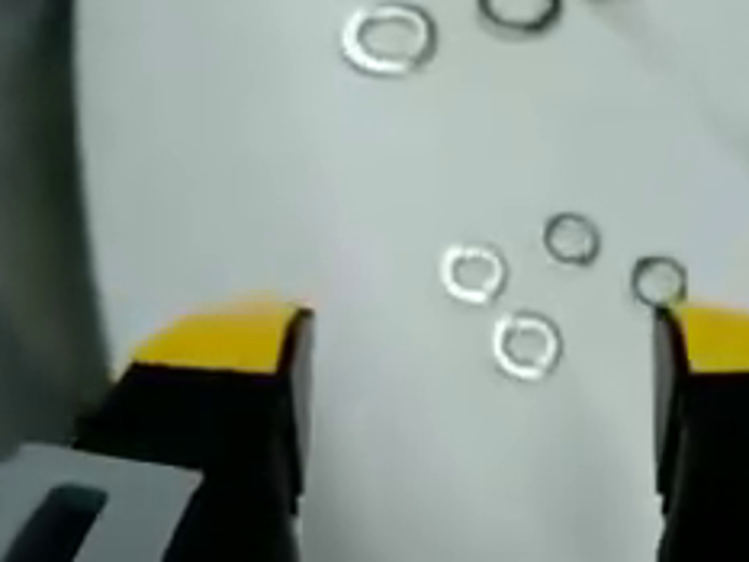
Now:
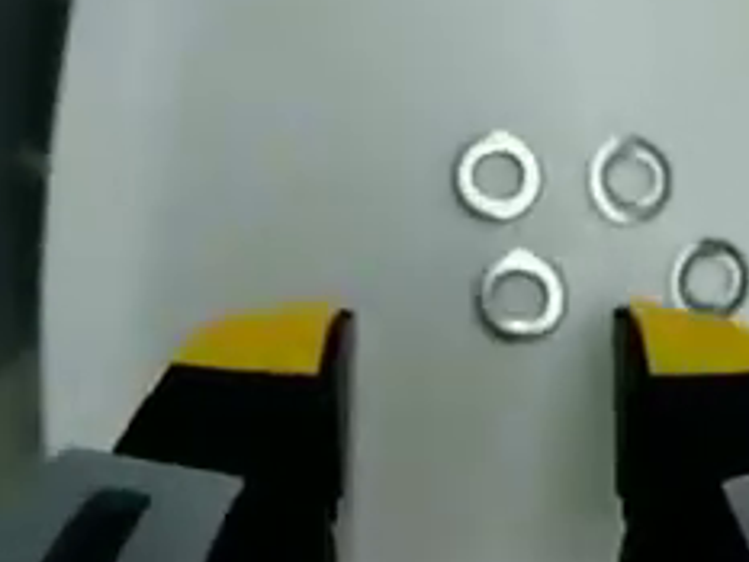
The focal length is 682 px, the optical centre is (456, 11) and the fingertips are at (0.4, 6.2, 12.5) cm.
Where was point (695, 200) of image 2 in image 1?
[622, 237]
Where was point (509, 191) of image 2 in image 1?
[485, 278]
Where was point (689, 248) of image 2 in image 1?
[631, 270]
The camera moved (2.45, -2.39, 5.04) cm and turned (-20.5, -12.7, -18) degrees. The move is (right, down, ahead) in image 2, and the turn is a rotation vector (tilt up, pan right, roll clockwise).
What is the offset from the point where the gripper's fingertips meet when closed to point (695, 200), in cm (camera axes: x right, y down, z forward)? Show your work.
In image 1: (622, 237)
Lens distortion: large, but it has little effect on this depth
With the camera's turn undone = (622, 237) rotated by (20.5, 12.7, 18) degrees = (733, 58)
Shift in y = 58 - 200 = -142 px
Pixels from centre = 58 - 11 = 47 px
Depth = (focal length * move down - pixels from centre * move ahead) / shift = (682 * (-2.39) - 47 * 5.04) / (-142) = (-1629.98 - 236.88) / (-142) = -1866.86 / (-142) = 13.1 cm
Right of the camera: about 5.0 cm
Down from the camera: about 4.0 cm
Offset = (right, down, depth) - fingertips = (5.0, 4.0, 13.1) - (0.4, 6.2, 12.5) = (4.6, -2.2, 0.6) cm
Is that point where the fingertips would close? no
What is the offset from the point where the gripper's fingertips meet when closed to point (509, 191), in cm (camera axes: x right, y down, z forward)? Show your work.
In image 1: (485, 278)
Lens distortion: too large to triangulate
Depth: about 14.1 cm
Right of the camera = (x - centre x) * depth / focal length = (509 - 456) * 14.1 / 682 = 1.1 cm
Down from the camera = (y - centre y) * depth / focal length = (191 - 11) * 14.1 / 682 = 3.7 cm
Offset = (right, down, depth) - fingertips = (1.1, 3.7, 14.1) - (0.4, 6.2, 12.5) = (0.7, -2.5, 1.6) cm
Is that point where the fingertips would close? no
